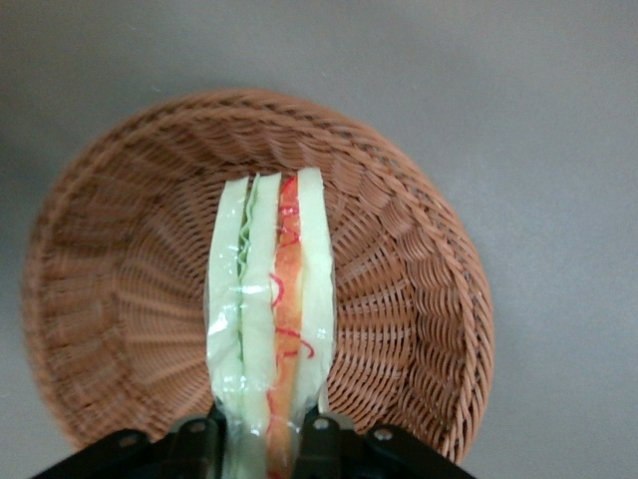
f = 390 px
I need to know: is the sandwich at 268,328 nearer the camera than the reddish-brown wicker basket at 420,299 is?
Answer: Yes
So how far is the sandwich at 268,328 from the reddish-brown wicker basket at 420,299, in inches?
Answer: About 5.8 inches
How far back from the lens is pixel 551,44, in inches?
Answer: About 9.1 inches
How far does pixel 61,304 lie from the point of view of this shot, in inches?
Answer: About 10.1 inches
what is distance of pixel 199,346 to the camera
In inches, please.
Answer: About 11.0 inches
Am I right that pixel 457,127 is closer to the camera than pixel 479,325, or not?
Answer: No
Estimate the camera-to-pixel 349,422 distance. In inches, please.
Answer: About 4.7 inches
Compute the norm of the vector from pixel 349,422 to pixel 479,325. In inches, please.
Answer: About 4.6 inches
